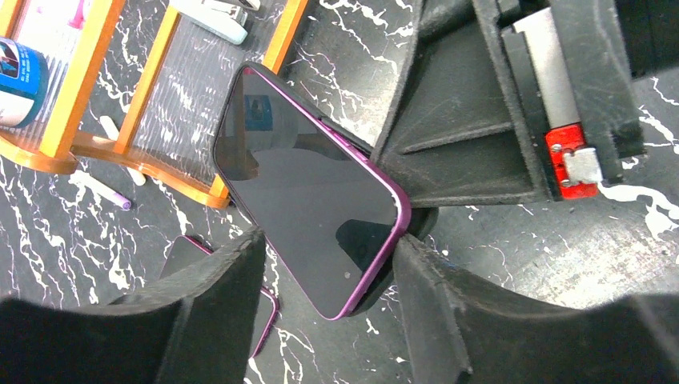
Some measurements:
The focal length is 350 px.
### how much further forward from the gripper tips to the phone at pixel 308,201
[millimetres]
18 millimetres

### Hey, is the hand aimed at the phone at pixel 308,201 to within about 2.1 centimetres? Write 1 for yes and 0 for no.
1

